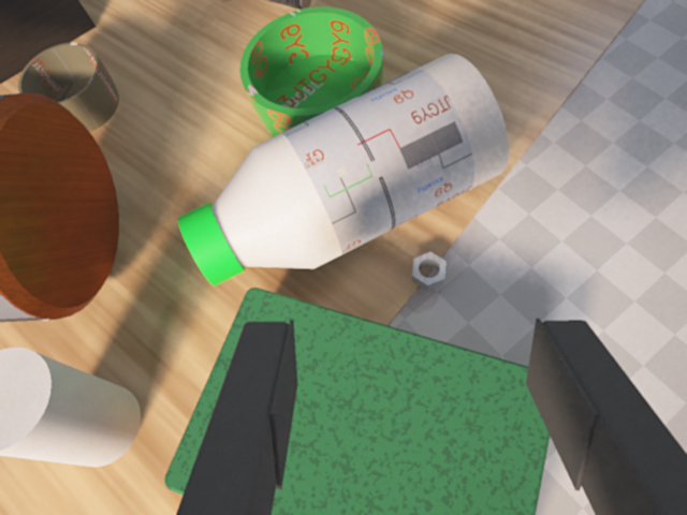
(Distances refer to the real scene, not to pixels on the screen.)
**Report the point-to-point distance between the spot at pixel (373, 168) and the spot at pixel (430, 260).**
5.0 cm

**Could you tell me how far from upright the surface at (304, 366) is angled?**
90 deg

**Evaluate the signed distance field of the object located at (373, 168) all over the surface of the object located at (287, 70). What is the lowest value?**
0.5 cm

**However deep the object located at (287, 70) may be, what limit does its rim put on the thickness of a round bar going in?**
5.8 cm

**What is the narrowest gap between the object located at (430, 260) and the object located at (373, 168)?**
1.5 cm

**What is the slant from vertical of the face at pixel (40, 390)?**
90 deg

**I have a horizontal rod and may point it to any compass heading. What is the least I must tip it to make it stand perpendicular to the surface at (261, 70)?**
5 deg

